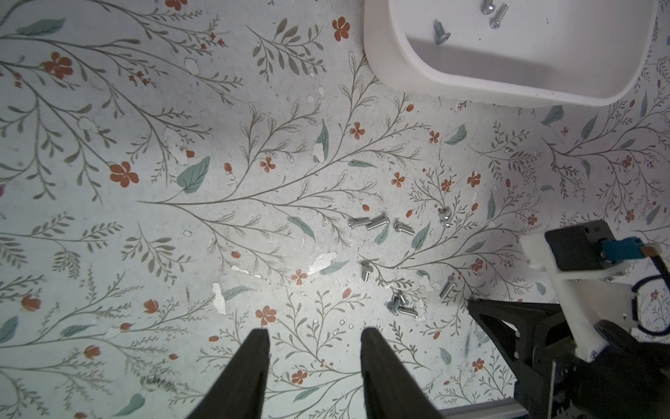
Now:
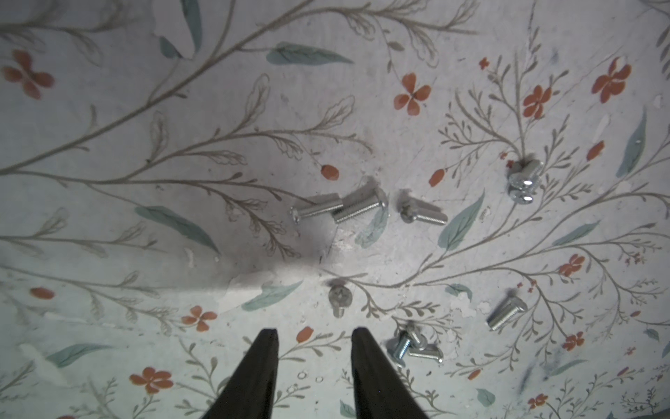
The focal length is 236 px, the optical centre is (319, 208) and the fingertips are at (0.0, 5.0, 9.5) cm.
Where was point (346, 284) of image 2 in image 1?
[369, 264]
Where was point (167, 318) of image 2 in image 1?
[284, 275]
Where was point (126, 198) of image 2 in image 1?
[285, 212]
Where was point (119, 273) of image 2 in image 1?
[271, 248]
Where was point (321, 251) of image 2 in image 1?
[359, 244]
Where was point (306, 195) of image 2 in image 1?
[355, 217]
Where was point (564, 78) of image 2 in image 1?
[455, 177]
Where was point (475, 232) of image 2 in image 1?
[428, 241]
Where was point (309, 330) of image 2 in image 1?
[349, 291]
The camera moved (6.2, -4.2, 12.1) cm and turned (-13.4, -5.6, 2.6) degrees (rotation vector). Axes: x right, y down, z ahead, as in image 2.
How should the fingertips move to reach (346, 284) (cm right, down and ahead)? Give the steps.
Match in image 1: (369, 264)
Lens distortion: small
With the camera's turn undone = (369, 264) rotated by (13.4, 5.6, -2.6) degrees = (393, 206)
Shift in y = 206 - 284 = -78 px
Pixels from centre = 206 - 208 = -2 px
Depth = (focal length * move down - pixels from centre * move ahead) / shift = (236 * (-4.2) - (-2) * 12.1) / (-78) = (-991.2 - (-24.2)) / (-78) = -967 / (-78) = 12.4 cm
Right of the camera: about 1.4 cm
Down from the camera: about 3.8 cm
From the fingertips = (right, down, depth) - fingertips = (1.4, 3.8, 12.4) - (0.0, 5.0, 9.5) = (1.4, -1.2, 2.9) cm
Would the fingertips close on that exact spot? no
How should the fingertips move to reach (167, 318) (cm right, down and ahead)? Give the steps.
Match in image 1: (284, 275)
Lens distortion: small
With the camera's turn undone = (284, 275) rotated by (13.4, 5.6, -2.6) degrees = (310, 219)
Shift in x = 310 - 167 = 143 px
Pixels from centre = 310 - 319 = -9 px
Depth = (focal length * move right - pixels from centre * move ahead) / shift = (236 * 6.2 - (-9) * 12.1) / 143 = (1463.2 - (-108.9)) / 143 = 1572.1 / 143 = 11.0 cm
Right of the camera: about -7.1 cm
Down from the camera: about 4.8 cm
From the fingertips = (right, down, depth) - fingertips = (-7.1, 4.8, 11.0) - (0.0, 5.0, 9.5) = (-7.1, -0.2, 1.5) cm
Would the fingertips close on that exact spot? no
